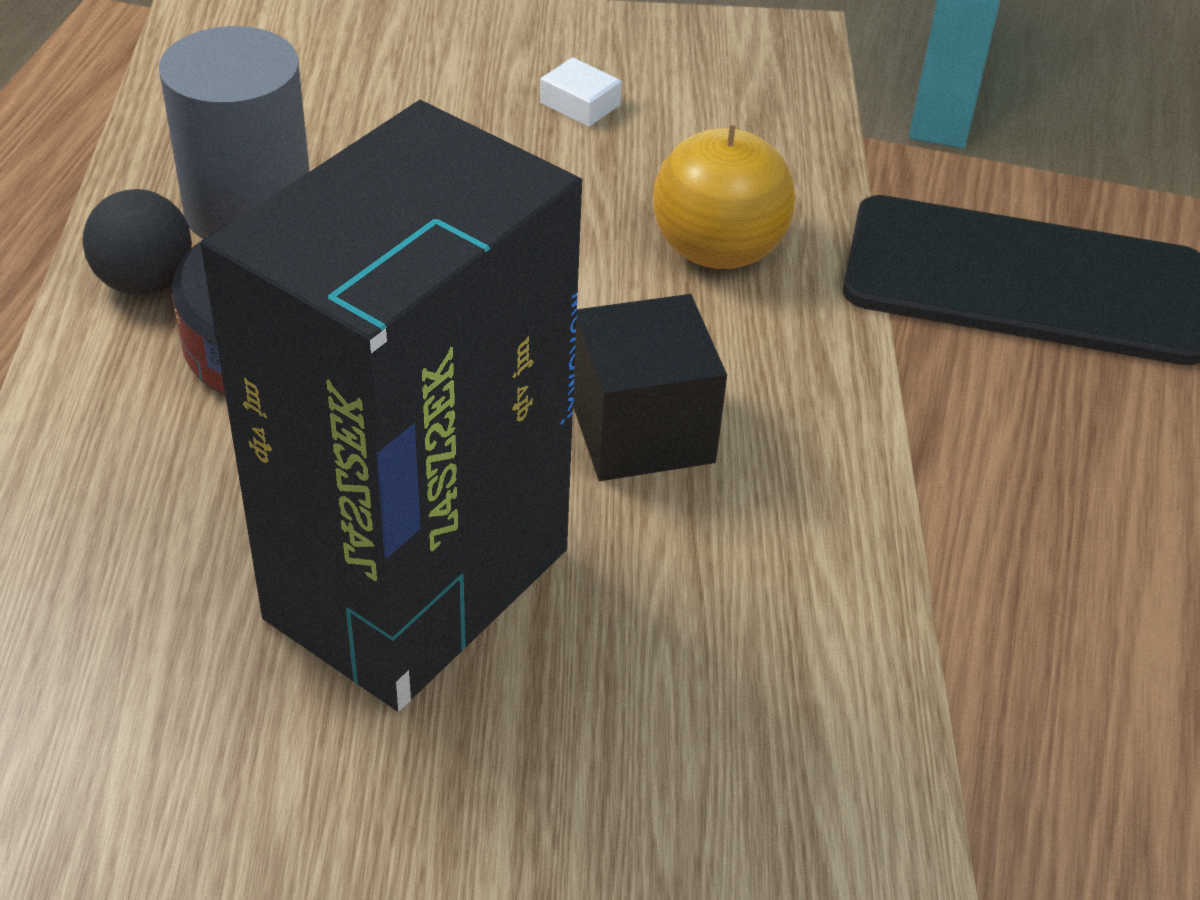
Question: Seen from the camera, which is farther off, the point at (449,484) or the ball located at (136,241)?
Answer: the ball located at (136,241)

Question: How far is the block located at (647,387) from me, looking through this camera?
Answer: 23.6 in

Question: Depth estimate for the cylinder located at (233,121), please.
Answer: 26.4 in

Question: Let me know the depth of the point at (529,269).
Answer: 19.1 in

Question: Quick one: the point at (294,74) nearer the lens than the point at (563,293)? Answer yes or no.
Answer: no

